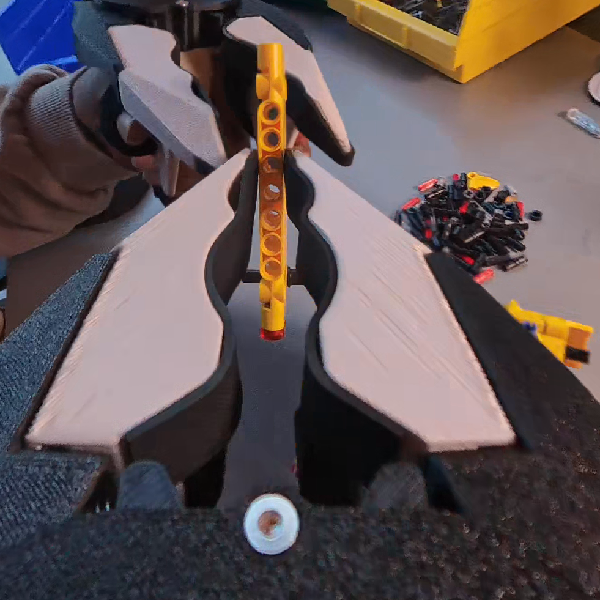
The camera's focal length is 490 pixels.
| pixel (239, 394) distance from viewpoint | 11.7 in |
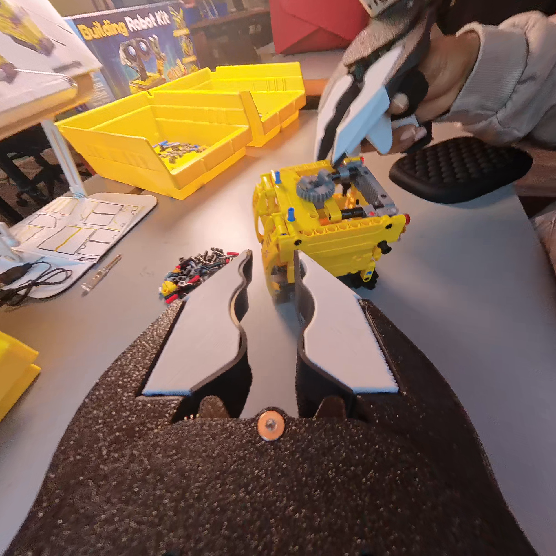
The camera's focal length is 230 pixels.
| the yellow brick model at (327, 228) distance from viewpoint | 6.5 in |
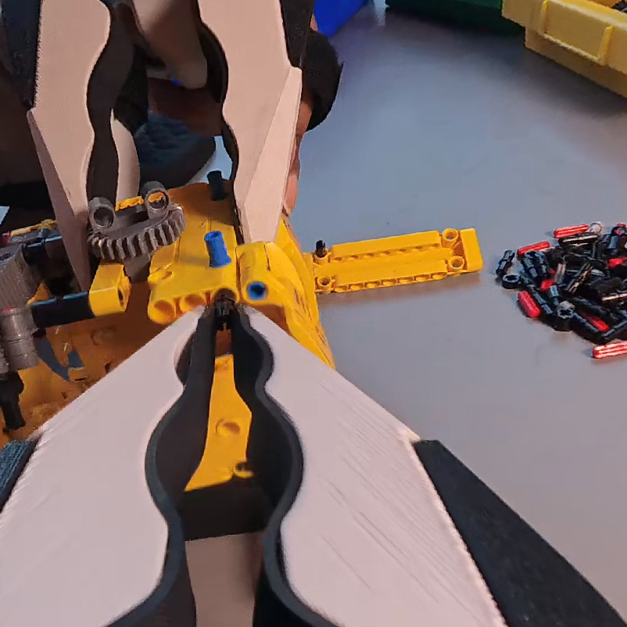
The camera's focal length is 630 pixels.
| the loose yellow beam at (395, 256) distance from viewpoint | 13.0 in |
